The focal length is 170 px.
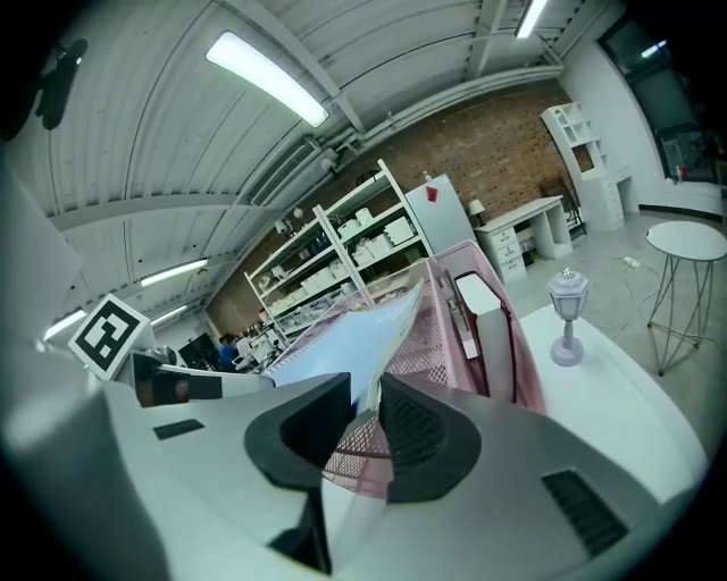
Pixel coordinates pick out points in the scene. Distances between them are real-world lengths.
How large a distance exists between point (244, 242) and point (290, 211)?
1.620 meters

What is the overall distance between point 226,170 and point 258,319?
12.367 feet

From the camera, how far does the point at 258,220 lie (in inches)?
122.57

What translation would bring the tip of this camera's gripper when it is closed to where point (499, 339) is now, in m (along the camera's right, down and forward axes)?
(0.191, 0.014, 0.081)

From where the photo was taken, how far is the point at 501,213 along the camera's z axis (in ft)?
6.423

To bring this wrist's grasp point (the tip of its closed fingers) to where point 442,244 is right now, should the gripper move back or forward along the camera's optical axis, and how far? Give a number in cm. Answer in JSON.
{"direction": "forward", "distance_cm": 174.6}

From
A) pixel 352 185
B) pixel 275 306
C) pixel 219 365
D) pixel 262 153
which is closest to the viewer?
pixel 262 153

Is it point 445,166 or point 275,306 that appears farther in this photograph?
point 275,306

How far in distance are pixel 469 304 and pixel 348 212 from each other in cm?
269.5

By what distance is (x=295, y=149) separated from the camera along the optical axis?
1739 mm

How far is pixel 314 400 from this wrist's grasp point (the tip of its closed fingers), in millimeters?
46

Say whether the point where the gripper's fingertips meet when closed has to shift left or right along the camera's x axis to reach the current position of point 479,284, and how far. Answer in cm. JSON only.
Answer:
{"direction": "right", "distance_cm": 20.3}

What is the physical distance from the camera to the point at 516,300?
1519mm

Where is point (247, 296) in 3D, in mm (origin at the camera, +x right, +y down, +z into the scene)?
(-3063, 191, 4101)

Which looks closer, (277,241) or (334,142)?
(334,142)

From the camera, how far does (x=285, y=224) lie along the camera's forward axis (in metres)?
2.447

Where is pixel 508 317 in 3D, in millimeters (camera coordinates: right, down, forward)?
(186, 35, 176)

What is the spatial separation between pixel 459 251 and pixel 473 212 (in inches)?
90.36

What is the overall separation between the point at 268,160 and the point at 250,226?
78.71 inches

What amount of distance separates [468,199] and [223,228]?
4.112m

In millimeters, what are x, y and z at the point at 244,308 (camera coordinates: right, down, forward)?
(-3310, 526, 4313)

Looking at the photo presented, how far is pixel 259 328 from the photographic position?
3.902 metres

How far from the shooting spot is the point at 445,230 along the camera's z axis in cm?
178.4

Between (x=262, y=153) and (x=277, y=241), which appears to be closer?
(x=262, y=153)

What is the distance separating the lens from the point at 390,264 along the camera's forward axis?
2.679 meters

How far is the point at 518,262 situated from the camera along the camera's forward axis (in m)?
1.660

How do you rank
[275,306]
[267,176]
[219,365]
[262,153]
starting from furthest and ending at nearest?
[219,365], [275,306], [267,176], [262,153]
